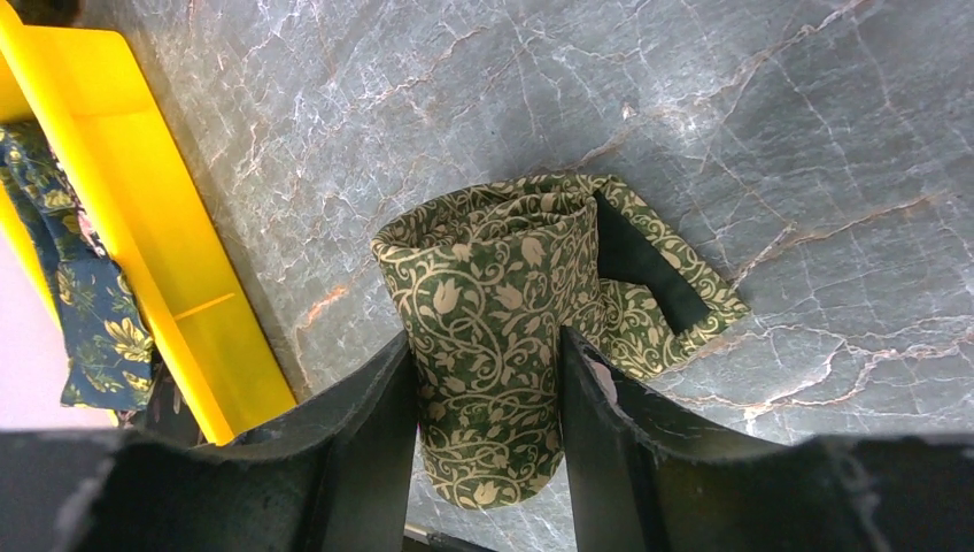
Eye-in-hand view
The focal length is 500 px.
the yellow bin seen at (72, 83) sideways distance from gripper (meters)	left 0.228
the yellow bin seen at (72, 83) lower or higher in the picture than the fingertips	higher
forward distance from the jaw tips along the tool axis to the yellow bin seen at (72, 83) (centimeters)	17.4
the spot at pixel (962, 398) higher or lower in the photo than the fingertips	lower
